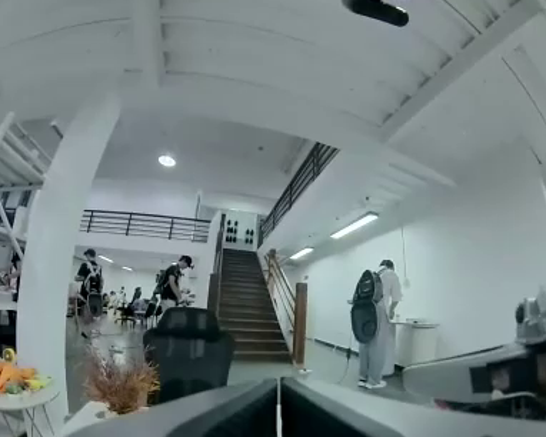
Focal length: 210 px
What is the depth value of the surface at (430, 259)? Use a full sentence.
The camera is separated from the surface at (430, 259) by 101.0 inches.
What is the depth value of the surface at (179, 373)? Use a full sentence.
The camera is separated from the surface at (179, 373) by 36.3 inches.
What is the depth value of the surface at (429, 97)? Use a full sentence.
The camera is separated from the surface at (429, 97) by 58.6 inches.
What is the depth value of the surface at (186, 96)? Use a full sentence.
The camera is separated from the surface at (186, 96) by 65.4 inches.
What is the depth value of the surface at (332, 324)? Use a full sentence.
The camera is separated from the surface at (332, 324) by 171.2 inches.
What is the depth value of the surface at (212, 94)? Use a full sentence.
The camera is separated from the surface at (212, 94) by 67.1 inches.
